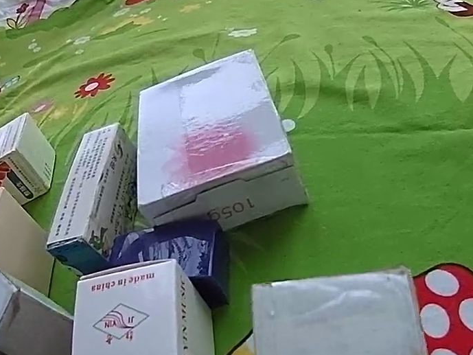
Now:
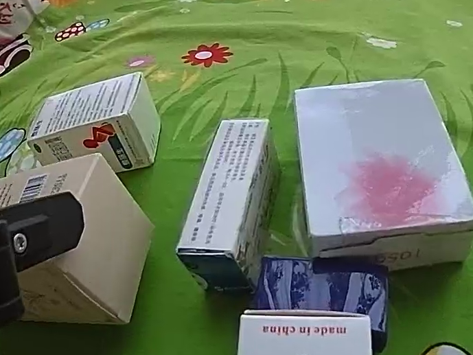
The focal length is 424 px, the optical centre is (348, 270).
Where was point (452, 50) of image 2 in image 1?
[310, 21]
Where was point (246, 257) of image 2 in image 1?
[102, 241]
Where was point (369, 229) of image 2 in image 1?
[186, 188]
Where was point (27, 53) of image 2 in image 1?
out of view
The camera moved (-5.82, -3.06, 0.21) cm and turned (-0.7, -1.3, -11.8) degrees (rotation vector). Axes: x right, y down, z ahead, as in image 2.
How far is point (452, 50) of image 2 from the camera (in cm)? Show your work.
Match in image 1: (310, 21)
Lens distortion: too large to triangulate
Depth by eye ~ 26.9 cm
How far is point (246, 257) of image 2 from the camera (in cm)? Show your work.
Match in image 1: (102, 241)
Lens distortion: too large to triangulate
Depth by eye ~ 16.3 cm
